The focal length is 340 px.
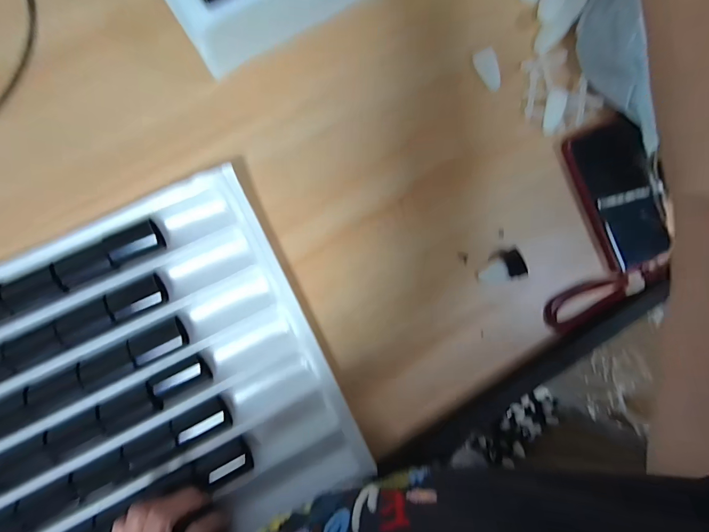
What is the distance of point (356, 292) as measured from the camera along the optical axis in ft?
1.196

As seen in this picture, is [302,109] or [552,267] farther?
[552,267]

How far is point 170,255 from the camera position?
0.338 metres

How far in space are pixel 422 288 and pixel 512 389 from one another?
14.4 centimetres

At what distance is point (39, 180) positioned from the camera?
319mm

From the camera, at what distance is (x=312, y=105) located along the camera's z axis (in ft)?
1.159

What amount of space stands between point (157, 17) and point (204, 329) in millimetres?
327

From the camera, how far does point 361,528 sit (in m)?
0.220

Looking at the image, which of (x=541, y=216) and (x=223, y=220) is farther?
(x=541, y=216)

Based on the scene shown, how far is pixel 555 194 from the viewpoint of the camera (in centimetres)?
39.2

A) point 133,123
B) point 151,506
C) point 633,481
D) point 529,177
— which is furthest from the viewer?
point 529,177

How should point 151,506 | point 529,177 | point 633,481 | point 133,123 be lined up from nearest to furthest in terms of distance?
1. point 633,481
2. point 151,506
3. point 133,123
4. point 529,177

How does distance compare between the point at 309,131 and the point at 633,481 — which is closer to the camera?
the point at 633,481

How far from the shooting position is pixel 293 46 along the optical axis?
1.129 ft

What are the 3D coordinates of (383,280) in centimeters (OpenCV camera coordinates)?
(3.1, 1.6, 36.8)

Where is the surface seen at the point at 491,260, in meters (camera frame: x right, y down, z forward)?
(0.154, -0.006, 0.380)

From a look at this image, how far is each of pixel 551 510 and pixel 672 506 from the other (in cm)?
6.2

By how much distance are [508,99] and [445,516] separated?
40.8 cm

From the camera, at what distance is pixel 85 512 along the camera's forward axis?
308mm

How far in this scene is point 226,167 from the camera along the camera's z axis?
0.327 m

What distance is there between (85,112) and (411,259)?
0.362m

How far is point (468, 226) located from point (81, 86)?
42.6cm

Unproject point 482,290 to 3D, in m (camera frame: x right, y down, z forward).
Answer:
(0.144, 0.028, 0.380)
